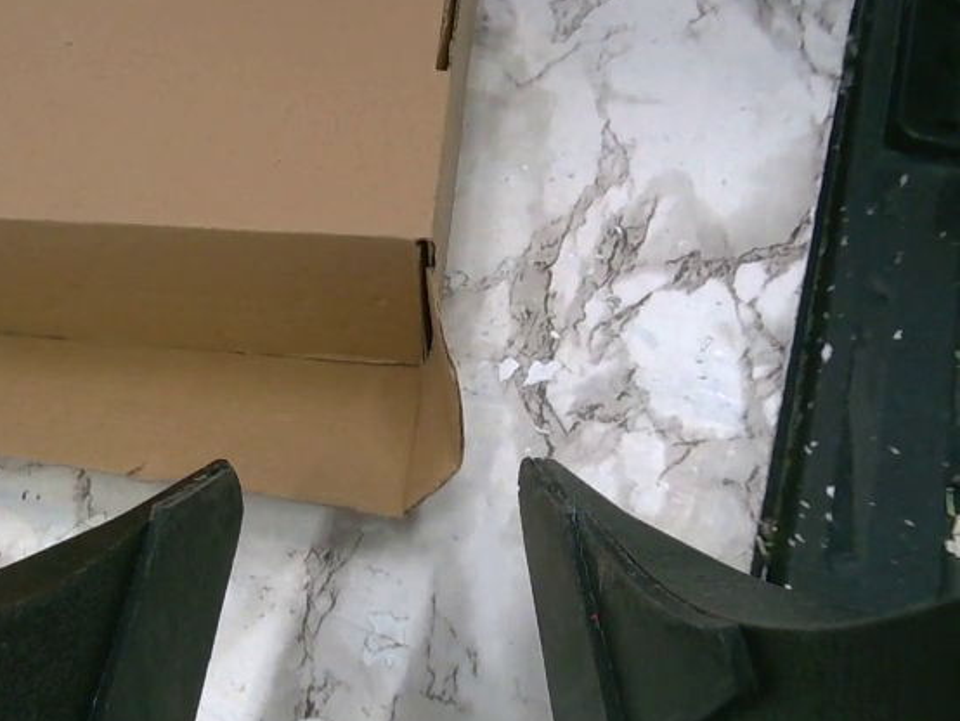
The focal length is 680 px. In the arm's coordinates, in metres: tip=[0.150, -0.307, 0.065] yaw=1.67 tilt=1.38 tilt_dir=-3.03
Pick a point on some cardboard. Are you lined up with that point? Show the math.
Cardboard: pixel (153, 189)
Spot straight below the gripper: (399, 545)
Offset right in the image ≈ -0.061 m
Offset up in the image ≈ 0.077 m
Image right, in the arm's axes = (cos(yaw), sin(yaw)) = (cos(1.67), sin(1.67)) = (-0.099, 0.995)
Image up, in the arm's axes = (-sin(yaw), cos(yaw)) = (-0.995, -0.099)
Move = offset right * image right + offset up * image up = -0.061 * (-0.099, 0.995) + 0.077 * (-0.995, -0.099) = (-0.071, -0.068) m
Target = tip + move = (0.150, -0.307) + (-0.071, -0.068) = (0.079, -0.375) m
Distance to move = sqrt((-0.071)^2 + (-0.068)^2) = 0.098 m
Lined up (within 0.02 m)? 0.098 >= 0.02, so no
